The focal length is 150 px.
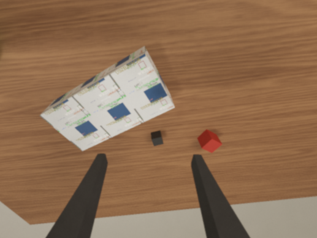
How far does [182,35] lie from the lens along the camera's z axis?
0.216 metres

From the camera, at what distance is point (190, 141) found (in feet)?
1.145

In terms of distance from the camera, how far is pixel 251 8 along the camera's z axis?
0.675ft

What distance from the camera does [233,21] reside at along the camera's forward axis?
21.3 centimetres

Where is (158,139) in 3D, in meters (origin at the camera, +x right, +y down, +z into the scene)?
(-0.001, 0.040, 0.307)

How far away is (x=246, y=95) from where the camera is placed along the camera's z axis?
0.951 ft

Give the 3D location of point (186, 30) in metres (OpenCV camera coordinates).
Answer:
(0.039, -0.126, 0.213)

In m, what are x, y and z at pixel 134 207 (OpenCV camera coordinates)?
(-0.080, 0.288, 0.509)

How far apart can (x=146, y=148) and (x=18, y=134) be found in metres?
0.262

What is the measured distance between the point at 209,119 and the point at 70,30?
0.922 ft

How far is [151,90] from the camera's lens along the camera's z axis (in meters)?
0.211

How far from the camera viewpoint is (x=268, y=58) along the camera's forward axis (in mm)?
251

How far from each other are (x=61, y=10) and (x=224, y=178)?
1.677 feet

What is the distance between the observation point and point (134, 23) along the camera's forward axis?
0.658 ft

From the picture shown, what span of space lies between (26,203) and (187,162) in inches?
19.12

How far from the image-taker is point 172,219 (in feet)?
7.097
